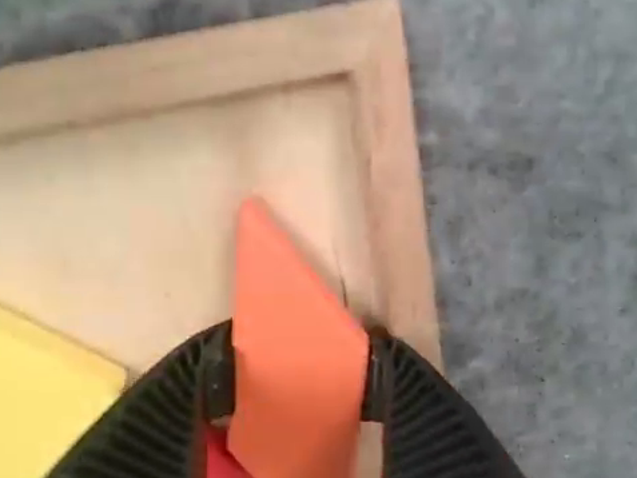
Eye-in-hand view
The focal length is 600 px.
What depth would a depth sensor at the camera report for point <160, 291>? 113 mm
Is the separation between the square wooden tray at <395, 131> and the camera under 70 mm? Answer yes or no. no
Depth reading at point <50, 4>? 98 mm
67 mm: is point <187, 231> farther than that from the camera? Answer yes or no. yes
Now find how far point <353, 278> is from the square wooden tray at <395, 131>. 30 mm
